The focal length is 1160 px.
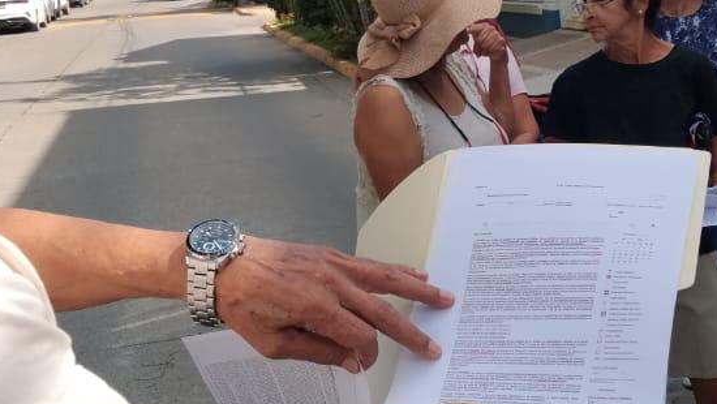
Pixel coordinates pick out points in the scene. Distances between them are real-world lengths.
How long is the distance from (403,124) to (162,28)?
32374 mm

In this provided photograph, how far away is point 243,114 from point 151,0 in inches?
1997

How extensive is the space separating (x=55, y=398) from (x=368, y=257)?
772 millimetres

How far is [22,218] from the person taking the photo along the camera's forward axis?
5.52 ft

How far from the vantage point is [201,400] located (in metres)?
5.04

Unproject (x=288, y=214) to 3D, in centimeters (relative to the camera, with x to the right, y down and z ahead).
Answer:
(-48, 8, 830)

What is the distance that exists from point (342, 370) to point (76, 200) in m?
8.11

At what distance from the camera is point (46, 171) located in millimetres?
10948

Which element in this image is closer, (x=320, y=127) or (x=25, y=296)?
(x=25, y=296)

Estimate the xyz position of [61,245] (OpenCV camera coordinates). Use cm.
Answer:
(-40, 6, 165)

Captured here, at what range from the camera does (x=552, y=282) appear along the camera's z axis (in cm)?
139

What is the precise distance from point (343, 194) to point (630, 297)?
24.8 feet

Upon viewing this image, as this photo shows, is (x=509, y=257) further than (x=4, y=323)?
Yes

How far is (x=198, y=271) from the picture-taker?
60.8 inches

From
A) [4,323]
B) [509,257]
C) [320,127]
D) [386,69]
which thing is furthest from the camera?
[320,127]

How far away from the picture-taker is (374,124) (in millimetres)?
3080

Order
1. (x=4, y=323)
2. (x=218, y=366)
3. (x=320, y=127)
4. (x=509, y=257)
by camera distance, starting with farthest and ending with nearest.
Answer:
(x=320, y=127), (x=218, y=366), (x=509, y=257), (x=4, y=323)

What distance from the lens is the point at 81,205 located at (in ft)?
30.4

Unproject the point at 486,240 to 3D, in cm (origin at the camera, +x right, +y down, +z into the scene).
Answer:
(16, 5, 145)

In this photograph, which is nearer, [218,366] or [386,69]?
[218,366]

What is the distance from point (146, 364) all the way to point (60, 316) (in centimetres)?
53

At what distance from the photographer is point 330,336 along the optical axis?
1.40m

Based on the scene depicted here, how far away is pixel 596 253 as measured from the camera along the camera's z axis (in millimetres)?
1406
